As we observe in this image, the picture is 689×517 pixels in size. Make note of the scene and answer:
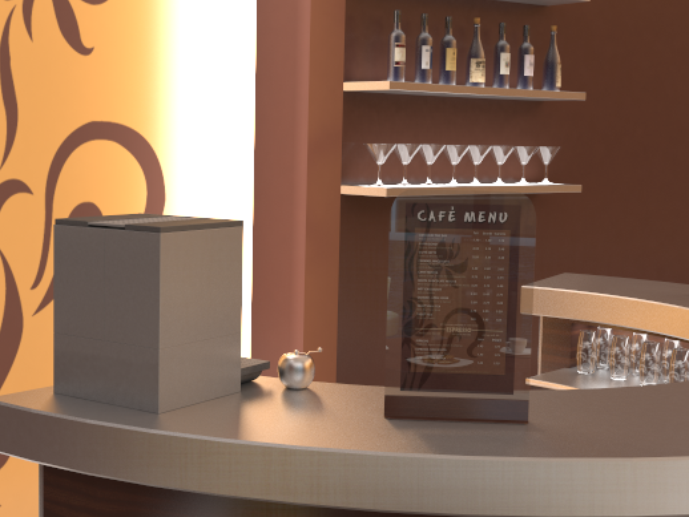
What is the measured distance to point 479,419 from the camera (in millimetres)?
2153

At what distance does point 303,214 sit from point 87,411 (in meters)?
3.89

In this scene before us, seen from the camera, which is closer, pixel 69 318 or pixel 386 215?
pixel 69 318

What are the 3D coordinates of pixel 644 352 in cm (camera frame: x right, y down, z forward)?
(96, 30, 386)

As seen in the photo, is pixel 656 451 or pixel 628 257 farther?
pixel 628 257

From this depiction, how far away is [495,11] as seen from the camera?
544 centimetres

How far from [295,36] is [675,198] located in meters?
2.13

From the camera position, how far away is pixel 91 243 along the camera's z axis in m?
2.17

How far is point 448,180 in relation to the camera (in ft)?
17.5

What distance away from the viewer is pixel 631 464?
76.0 inches

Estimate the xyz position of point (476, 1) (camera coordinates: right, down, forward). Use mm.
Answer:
(590, -1153, 5354)

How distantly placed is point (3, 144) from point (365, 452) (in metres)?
2.89

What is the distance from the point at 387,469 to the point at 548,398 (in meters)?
0.56

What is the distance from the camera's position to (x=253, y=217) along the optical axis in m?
6.15

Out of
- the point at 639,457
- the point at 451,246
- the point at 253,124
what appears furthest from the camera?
the point at 253,124

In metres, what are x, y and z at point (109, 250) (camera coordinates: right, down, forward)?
(-0.43, -0.01, 2.15)

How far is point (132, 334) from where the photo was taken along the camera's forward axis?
2.14m

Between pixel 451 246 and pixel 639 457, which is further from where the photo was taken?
pixel 451 246

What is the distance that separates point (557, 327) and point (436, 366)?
6.99ft

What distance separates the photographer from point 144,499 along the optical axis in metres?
2.08

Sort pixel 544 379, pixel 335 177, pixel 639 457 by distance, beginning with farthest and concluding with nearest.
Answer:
pixel 335 177
pixel 544 379
pixel 639 457

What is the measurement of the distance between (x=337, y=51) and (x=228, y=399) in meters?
2.83

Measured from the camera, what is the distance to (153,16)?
4967 millimetres
